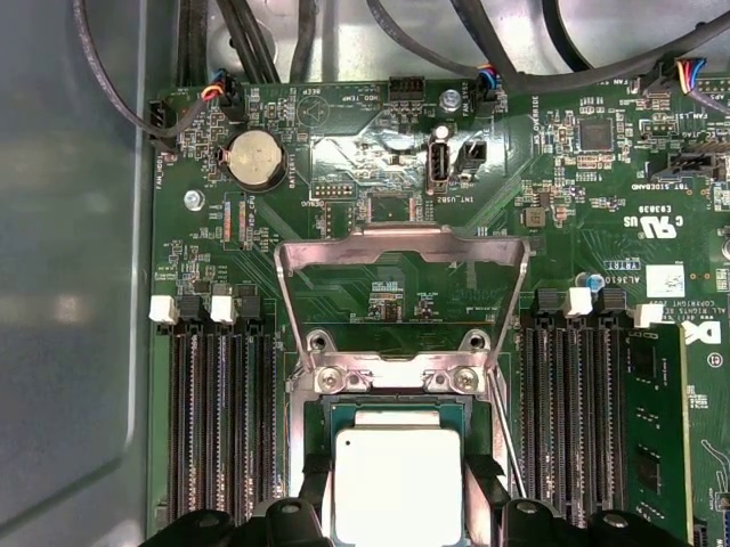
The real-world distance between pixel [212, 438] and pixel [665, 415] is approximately 14.6 cm.
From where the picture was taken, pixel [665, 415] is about 13.0 cm away.
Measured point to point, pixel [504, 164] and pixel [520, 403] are 8.5 cm apart.
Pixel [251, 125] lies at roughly 16.8 cm from the camera.
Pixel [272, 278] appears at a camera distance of 16.4 cm.
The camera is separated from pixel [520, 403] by 15.6 cm.
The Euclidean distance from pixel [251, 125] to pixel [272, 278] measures 5.8 cm.
